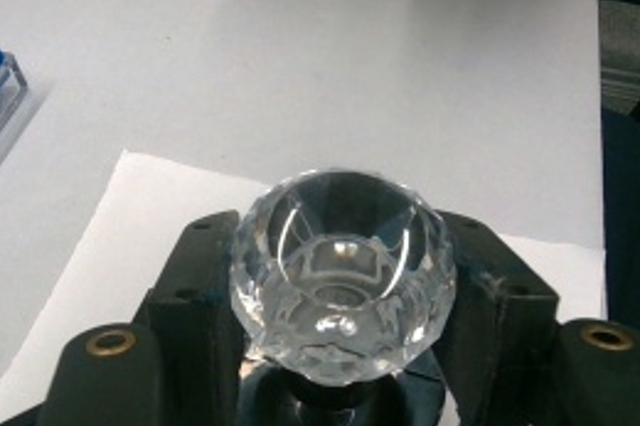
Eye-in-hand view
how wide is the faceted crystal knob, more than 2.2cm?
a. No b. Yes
b.
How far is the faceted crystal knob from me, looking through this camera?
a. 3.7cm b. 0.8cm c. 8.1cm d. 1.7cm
c.
